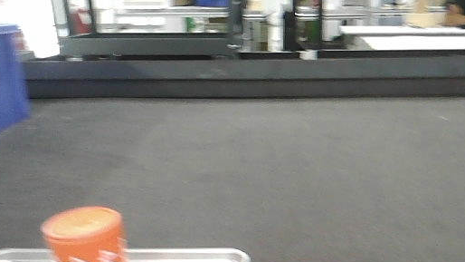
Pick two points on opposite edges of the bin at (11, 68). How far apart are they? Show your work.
Actual span ≈ 17.5 cm
Opposite edges: (11, 24), (11, 124)
Span in pixels = 124 - 24 = 100 px
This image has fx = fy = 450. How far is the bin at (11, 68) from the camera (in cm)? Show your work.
Depth = focal length * actual span / span in pixels = 450 * 17.5 / 100 = 78.8 cm
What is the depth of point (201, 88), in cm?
99.4
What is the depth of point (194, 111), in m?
0.894
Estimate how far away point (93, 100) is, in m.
1.002
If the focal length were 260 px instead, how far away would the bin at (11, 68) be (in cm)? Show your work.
Depth = focal length * actual span / span in pixels = 260 * 17.5 / 100 = 45.5 cm
